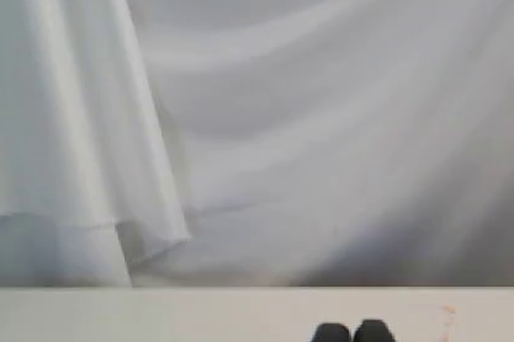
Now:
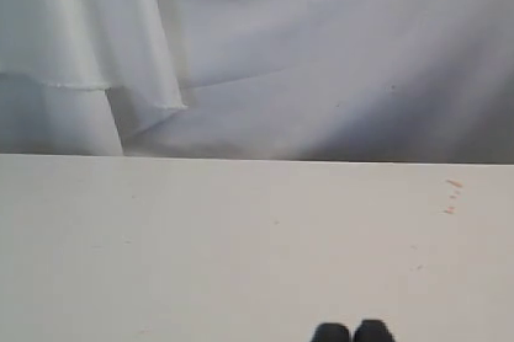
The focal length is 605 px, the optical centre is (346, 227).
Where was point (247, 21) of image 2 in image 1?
[248, 159]
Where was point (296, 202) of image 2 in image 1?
[295, 334]
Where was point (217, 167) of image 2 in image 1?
[219, 299]
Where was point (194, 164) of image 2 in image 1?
[196, 295]
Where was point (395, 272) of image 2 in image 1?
out of view
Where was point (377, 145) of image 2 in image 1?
[373, 268]
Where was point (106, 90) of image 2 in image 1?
[116, 225]
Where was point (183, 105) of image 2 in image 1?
[187, 235]
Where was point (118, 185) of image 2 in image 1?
[123, 320]
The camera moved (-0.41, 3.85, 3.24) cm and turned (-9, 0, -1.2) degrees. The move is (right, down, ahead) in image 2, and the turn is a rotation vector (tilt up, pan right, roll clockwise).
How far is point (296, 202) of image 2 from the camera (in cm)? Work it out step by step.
In image 1: (295, 334)
Lens distortion: small
Without the rotation = (295, 334) rotated by (9, 0, 1.2) degrees = (295, 237)
Parallax in y = 237 - 202 = 35 px
Pixels from centre = 237 - 227 = 10 px
Depth = (focal length × move down - pixels from centre × move ahead) / parallax = (605 × 3.85 - 10 × 3.24) / 35 = (2329.25 - 32.4) / 35 = 2296.85 / 35 = 65.6 cm
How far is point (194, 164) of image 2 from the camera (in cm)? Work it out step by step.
In image 1: (196, 295)
Lens distortion: small
Without the rotation = (196, 295) rotated by (9, 0, 1.2) degrees = (196, 197)
Parallax in y = 197 - 164 = 33 px
Pixels from centre = 197 - 227 = -30 px
Depth = (focal length × move down - pixels from centre × move ahead) / parallax = (605 × 3.85 - (-30) × 3.24) / 33 = (2329.25 - (-97.2)) / 33 = 2426.45 / 33 = 73.5 cm
